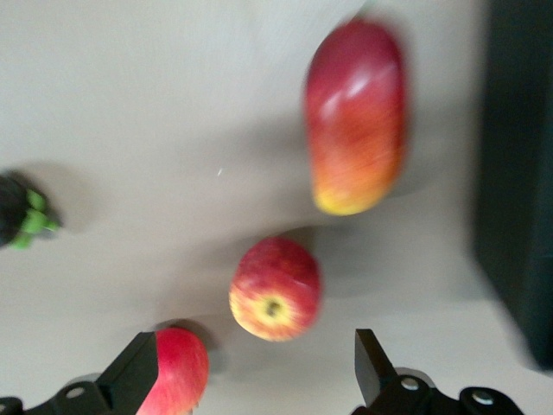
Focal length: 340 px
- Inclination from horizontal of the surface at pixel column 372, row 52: 24°
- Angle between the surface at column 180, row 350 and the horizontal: 82°
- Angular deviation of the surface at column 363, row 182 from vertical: 73°
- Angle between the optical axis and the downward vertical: 23°
